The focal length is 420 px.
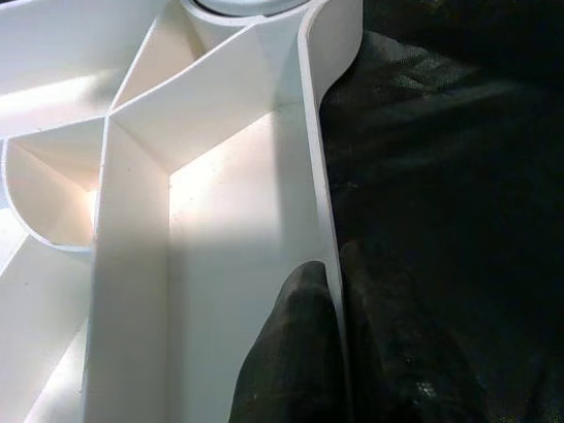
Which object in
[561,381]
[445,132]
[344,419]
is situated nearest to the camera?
[344,419]

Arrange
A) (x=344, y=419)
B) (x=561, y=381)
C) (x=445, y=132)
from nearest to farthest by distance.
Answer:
(x=344, y=419), (x=561, y=381), (x=445, y=132)

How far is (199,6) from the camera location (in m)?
0.14

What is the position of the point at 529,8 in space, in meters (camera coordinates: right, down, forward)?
(0.082, -0.067, 0.136)

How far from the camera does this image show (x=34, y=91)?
200 millimetres

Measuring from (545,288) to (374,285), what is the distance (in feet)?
0.22

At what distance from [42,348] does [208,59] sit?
10.1 cm

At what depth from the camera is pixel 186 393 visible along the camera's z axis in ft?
0.40

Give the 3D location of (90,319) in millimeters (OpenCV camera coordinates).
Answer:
(-52, 29, 113)

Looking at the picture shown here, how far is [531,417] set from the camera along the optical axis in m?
0.10

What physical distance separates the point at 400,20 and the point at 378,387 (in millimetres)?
131

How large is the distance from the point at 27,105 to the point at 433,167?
18.3cm

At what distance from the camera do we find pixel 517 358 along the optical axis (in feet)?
0.34

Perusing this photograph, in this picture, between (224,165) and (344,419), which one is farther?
(224,165)

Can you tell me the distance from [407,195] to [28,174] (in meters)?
0.13

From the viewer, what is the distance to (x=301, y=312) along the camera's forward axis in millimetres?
69

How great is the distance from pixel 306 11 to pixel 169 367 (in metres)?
0.11

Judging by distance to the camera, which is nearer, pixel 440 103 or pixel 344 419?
pixel 344 419

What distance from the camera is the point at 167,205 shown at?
0.15 metres

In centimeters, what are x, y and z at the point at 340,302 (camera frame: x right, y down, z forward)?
(1.0, 1.6, 7.4)

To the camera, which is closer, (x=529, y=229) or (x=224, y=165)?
(x=529, y=229)

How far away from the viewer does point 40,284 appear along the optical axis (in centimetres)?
13.0

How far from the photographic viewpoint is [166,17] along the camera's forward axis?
6.12 inches
